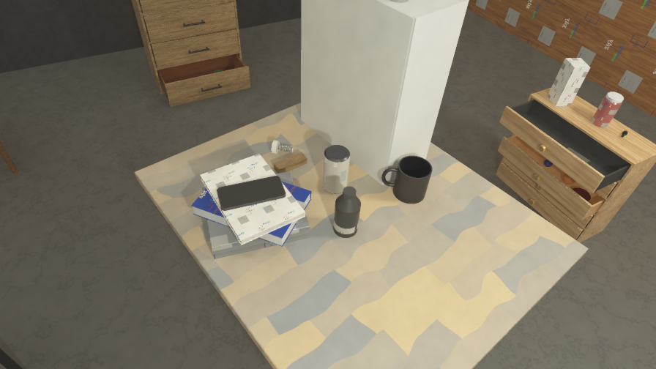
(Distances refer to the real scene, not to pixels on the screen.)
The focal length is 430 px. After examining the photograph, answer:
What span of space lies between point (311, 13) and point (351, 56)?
0.546 ft

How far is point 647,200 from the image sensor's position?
2.259 m

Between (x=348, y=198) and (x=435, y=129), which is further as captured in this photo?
(x=435, y=129)

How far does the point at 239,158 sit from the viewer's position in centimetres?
124.1

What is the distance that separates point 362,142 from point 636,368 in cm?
140.5

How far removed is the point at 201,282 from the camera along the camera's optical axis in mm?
1798

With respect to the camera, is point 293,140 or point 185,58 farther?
point 185,58

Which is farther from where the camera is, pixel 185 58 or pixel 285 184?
pixel 185 58

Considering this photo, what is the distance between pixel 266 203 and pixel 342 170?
21.8 centimetres

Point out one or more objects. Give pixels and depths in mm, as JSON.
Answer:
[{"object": "book", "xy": [257, 214], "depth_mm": 976}, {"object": "can", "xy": [335, 168], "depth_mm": 1088}, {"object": "bottle", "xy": [346, 213], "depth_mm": 990}, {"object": "bolt", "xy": [280, 148], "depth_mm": 1246}]

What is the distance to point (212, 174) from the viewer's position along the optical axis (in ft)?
3.475

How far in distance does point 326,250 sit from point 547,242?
0.550 metres

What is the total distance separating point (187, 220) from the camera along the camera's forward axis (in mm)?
1070

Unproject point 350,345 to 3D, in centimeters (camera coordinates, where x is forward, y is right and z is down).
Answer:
(86.2, 4.5, 32.2)

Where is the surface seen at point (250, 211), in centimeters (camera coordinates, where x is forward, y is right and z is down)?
(97.9, -17.5, 6.2)

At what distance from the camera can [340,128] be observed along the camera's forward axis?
1.231 meters

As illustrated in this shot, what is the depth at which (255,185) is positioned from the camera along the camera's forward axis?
102.8 centimetres

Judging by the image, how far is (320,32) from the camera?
43.78 inches
